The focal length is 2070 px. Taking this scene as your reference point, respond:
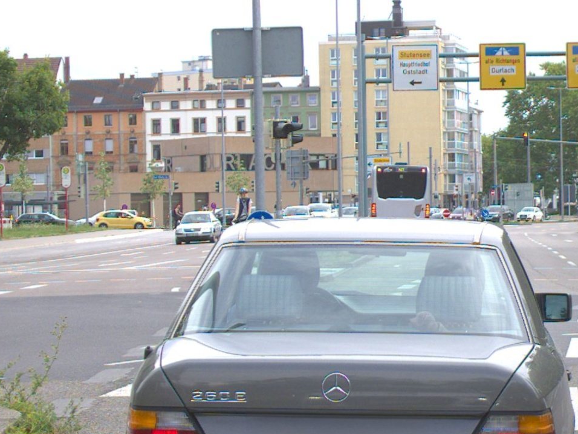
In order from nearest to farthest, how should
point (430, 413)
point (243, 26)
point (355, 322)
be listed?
point (430, 413)
point (355, 322)
point (243, 26)

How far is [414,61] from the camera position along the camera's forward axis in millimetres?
77271

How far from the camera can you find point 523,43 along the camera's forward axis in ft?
253

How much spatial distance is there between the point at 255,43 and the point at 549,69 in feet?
127

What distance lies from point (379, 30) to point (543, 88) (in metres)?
8.02

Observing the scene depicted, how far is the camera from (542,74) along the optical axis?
77.1 metres

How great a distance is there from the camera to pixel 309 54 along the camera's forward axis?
130 ft

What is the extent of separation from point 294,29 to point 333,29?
785 mm

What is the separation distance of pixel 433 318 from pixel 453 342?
15cm

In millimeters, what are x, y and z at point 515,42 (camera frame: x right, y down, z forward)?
(8467, -6484, 77179)

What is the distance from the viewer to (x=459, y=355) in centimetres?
749

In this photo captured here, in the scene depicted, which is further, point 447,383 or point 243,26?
point 243,26

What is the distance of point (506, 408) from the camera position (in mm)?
6748

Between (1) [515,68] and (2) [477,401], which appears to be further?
(1) [515,68]

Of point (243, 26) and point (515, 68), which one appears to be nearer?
point (243, 26)

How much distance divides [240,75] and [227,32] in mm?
851

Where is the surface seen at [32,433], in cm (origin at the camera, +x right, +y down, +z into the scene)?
(-155, 129, 1261)

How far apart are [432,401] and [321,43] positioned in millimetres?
33051

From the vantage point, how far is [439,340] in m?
7.28

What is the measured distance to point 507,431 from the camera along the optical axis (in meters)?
6.75

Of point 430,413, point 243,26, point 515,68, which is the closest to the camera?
point 430,413

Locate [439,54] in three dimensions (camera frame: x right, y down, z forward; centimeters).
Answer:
(562, -602, 7722)

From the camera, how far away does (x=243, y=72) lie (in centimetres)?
3984
